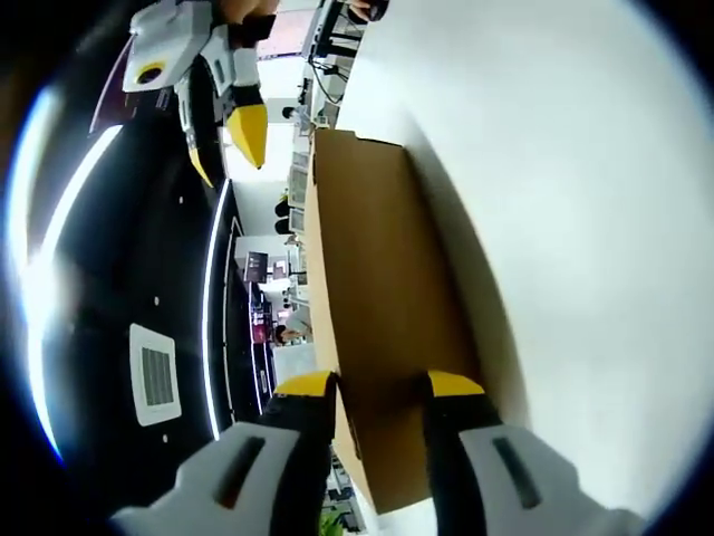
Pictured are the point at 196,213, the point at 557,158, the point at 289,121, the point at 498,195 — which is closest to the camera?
the point at 557,158

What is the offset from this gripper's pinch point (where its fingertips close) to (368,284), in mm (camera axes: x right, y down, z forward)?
(0, -43, 10)

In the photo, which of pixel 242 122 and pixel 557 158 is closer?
pixel 557 158

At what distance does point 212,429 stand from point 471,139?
15.169ft

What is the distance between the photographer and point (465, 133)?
0.14 m

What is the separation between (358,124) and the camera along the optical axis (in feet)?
1.25

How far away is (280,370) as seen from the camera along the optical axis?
101.3 cm

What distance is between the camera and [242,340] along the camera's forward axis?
188.45 inches

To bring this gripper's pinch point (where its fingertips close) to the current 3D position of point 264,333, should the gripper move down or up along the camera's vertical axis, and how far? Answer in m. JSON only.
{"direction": "down", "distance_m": 0.891}

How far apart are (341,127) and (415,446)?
63.8 centimetres

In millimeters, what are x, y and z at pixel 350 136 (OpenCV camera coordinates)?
(-21, -126, 194)

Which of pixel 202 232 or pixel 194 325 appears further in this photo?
pixel 202 232

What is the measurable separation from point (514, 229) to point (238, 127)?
0.21m

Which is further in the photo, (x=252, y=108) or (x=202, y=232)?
(x=202, y=232)

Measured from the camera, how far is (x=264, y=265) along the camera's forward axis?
339.9 centimetres

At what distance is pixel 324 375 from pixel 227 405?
5.02 metres

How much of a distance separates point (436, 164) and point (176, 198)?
4.05 metres

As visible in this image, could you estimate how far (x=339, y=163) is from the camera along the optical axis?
0.17 meters

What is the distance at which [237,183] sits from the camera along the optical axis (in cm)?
464.7

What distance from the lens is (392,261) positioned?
14.7cm

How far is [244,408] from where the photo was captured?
159.50 inches

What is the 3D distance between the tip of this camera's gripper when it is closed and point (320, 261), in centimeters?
6.7

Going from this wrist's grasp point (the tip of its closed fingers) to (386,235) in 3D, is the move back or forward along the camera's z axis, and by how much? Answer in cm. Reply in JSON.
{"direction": "forward", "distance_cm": 3.0}

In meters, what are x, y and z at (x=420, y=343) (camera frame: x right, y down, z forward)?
(0.027, 0.041, 0.128)

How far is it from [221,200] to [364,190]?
17.408 ft

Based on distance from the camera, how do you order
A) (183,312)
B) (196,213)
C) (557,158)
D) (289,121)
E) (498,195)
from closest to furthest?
(557,158)
(498,195)
(183,312)
(196,213)
(289,121)

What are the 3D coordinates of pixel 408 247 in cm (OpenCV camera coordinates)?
(2.4, -1.6, 15.7)
